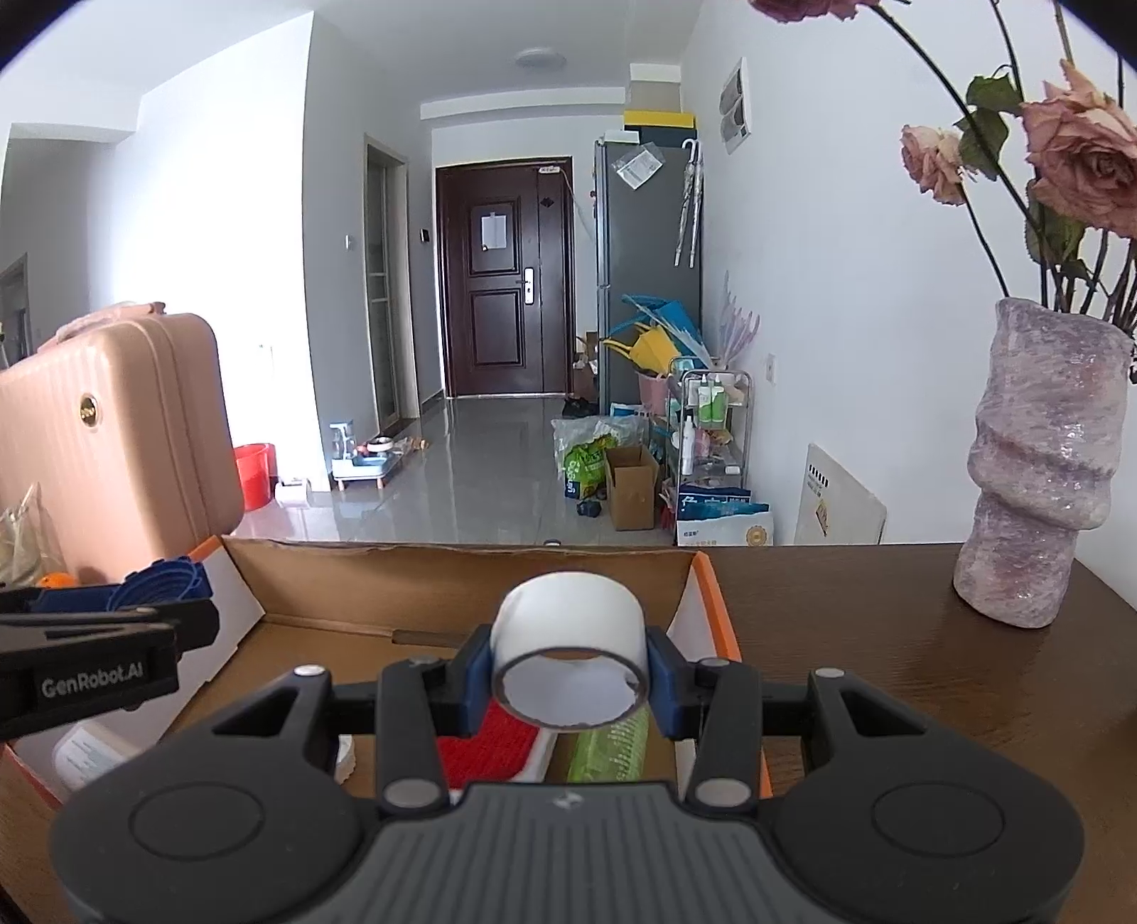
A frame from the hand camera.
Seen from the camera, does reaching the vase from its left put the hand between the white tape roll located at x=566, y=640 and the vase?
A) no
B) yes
B
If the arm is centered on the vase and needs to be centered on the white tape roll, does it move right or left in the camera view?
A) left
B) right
A
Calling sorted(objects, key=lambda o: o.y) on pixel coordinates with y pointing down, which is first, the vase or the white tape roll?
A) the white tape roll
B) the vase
B
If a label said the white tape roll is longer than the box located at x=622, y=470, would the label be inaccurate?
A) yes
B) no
A
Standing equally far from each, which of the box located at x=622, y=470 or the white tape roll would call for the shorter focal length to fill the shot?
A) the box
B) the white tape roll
A
